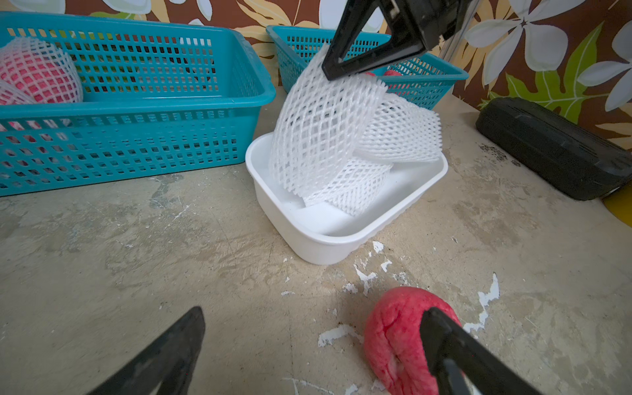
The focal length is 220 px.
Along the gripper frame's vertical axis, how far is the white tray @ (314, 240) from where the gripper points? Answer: 0.026 m down
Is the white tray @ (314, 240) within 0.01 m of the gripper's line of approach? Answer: nope
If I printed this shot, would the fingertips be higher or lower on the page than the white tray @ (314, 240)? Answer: lower
